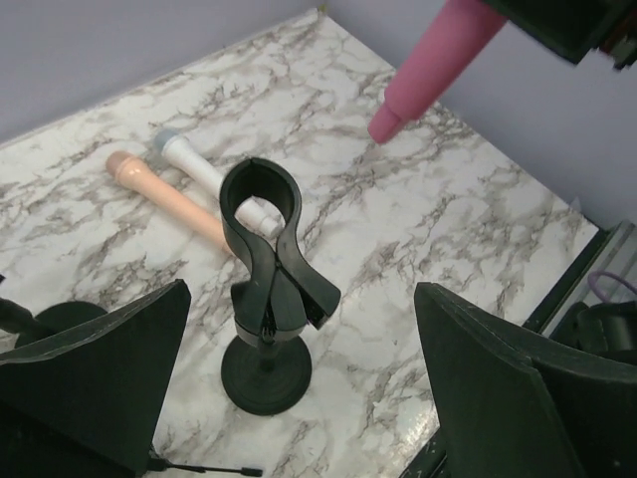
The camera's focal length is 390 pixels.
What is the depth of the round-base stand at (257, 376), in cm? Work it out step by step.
True size ~ 10.7 cm
Opposite edges: (221, 376), (311, 376)
Size in the image = 311 - 221 = 90 px
Distance = focal length * true size / size in the image = 390 * 10.7 / 90 = 46.4 cm
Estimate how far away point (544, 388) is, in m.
0.066
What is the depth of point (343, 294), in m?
0.540
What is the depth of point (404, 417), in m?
0.475
